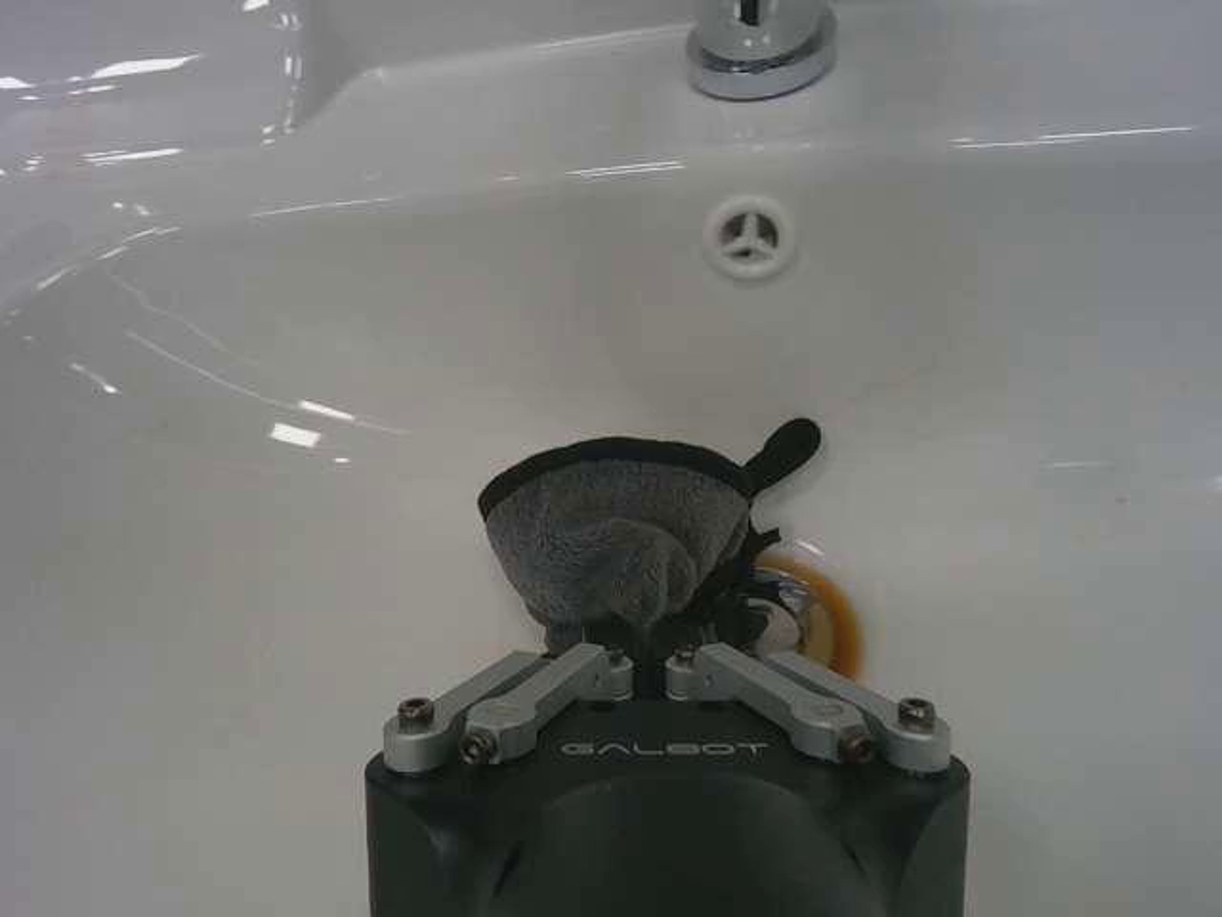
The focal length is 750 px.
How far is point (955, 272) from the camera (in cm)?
22.8
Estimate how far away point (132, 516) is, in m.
0.32
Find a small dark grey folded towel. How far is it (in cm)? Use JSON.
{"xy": [611, 528], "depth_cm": 20.6}
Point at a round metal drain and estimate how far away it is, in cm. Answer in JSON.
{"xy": [814, 604], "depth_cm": 26.5}
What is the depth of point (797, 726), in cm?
12.8
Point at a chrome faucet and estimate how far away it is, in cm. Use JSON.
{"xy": [760, 44], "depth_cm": 23.7}
